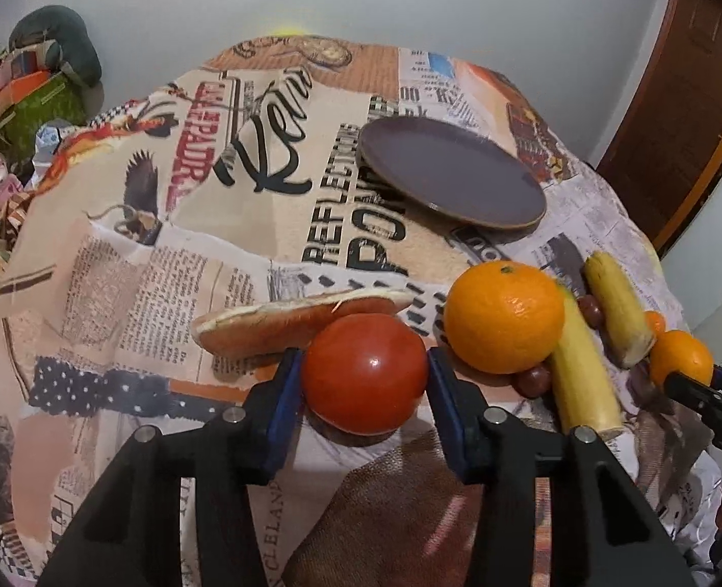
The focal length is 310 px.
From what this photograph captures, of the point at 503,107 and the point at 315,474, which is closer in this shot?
the point at 315,474

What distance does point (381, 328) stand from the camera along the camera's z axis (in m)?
0.108

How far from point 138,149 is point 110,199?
5.9 centimetres

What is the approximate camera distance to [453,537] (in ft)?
0.315

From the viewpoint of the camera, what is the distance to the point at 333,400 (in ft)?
0.328

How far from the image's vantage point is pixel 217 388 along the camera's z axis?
0.462ft

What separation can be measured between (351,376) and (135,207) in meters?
0.222

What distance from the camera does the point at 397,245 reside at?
0.709 feet

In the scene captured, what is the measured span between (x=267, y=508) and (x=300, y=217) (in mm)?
186

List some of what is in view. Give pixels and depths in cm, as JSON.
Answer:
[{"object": "tomato", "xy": [365, 375], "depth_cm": 9.8}, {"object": "empty purple plate", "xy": [448, 172], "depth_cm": 28.1}, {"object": "bread roll", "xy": [284, 322], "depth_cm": 12.6}]

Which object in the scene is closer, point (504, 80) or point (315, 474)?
point (315, 474)

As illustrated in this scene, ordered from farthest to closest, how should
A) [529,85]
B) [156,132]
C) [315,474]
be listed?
[529,85] > [156,132] > [315,474]

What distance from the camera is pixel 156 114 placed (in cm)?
24.0

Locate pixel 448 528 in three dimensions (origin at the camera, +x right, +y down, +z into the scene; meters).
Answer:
(0.035, 0.097, 0.098)

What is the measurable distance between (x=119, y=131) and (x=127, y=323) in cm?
21.4

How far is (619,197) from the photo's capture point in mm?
1499

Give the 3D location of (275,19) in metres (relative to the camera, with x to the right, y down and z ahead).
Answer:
(-0.347, -1.069, 0.846)

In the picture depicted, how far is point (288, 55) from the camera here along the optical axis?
14.74 inches
